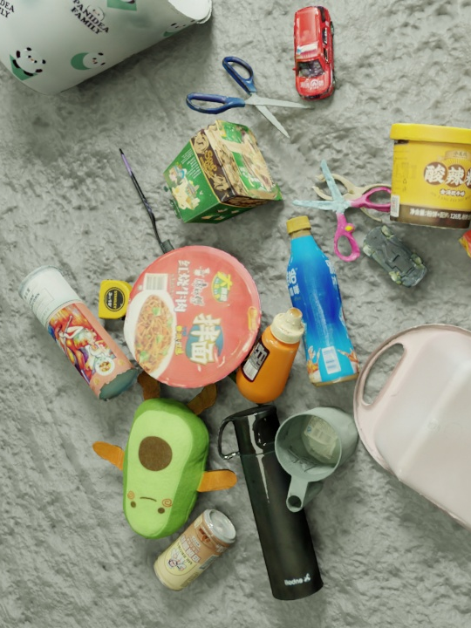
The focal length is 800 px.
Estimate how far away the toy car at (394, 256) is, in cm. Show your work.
Opposite edges: (368, 233), (420, 281)
True size ≈ 8.9 cm
Size in pixels = √((420 - 368)² + (281 - 233)²) = 71 px
Depth = focal length × true size / size in pixels = 800 × 8.9 / 71 = 100.3 cm
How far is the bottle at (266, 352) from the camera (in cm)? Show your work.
Opposite edges: (301, 313), (246, 399)
True size ≈ 13.1 cm
Size in pixels = √((301 - 246)² + (399 - 313)²) = 102 px
Depth = focal length × true size / size in pixels = 800 × 13.1 / 102 = 102.7 cm
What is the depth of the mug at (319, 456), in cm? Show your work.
Opposite edges: (355, 426), (285, 503)
True size ≈ 13.1 cm
Size in pixels = √((355 - 285)² + (503 - 426)²) = 104 px
Depth = focal length × true size / size in pixels = 800 × 13.1 / 104 = 100.8 cm
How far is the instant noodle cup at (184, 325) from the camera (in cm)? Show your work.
Opposite edges: (193, 245), (193, 388)
True size ≈ 19.5 cm
Size in pixels = 388 - 245 = 143 px
Depth = focal length × true size / size in pixels = 800 × 19.5 / 143 = 109.1 cm
